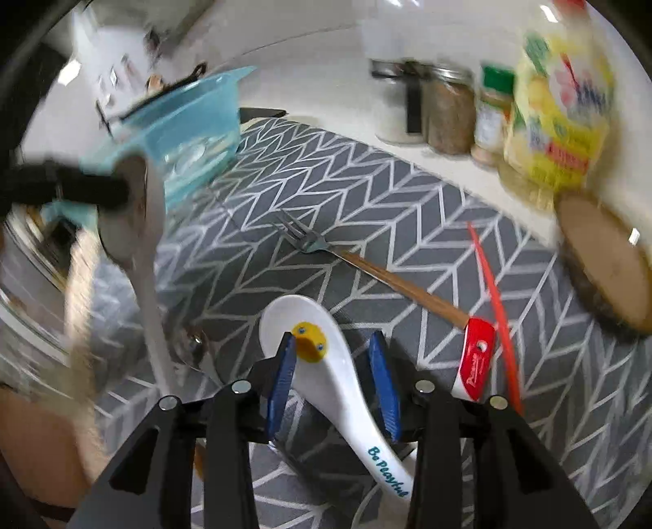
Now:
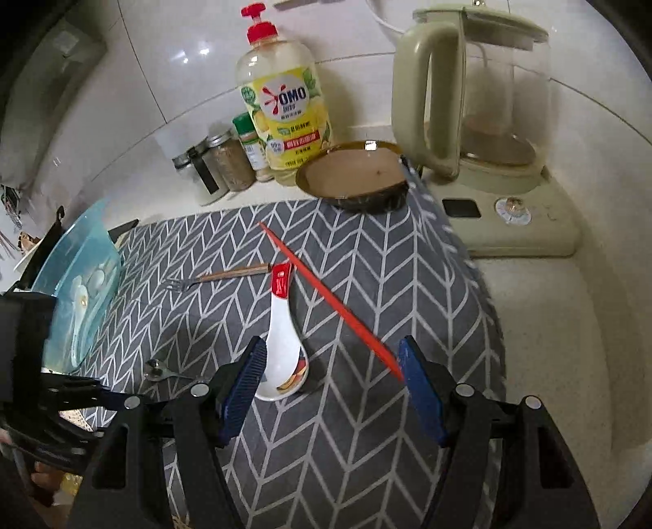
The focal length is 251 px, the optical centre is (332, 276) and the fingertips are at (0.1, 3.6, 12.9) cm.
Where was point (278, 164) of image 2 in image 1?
[524, 164]
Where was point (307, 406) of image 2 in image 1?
out of view
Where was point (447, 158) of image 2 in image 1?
out of view
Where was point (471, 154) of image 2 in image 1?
out of view
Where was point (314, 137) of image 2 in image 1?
[582, 168]
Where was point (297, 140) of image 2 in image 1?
[566, 155]
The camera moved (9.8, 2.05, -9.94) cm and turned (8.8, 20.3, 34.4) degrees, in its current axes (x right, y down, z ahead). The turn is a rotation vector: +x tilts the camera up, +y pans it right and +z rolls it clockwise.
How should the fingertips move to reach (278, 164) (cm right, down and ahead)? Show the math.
In image 1: (524, 164)
Lens distortion: too large to triangulate
Depth by eye ≈ 30.5 cm
Right of the camera ≈ -7.1 cm
Down from the camera ≈ -15.1 cm
From the fingertips = (right, down, depth) - fingertips = (-7.1, -15.1, 30.5) - (0.1, 3.6, 12.9) = (-7.2, -18.7, 17.6) cm
If I closed now, would that point be between the fingertips? no
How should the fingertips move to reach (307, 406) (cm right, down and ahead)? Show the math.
In image 1: out of view, so can't triangulate
Depth by eye ≈ 15.4 cm
Right of the camera ≈ -1.7 cm
Down from the camera ≈ 8.9 cm
From the fingertips = (right, down, depth) - fingertips = (-1.7, 8.9, 15.4) - (0.1, 3.6, 12.9) = (-1.8, 5.3, 2.5) cm
If I closed now, would that point be between the fingertips? no
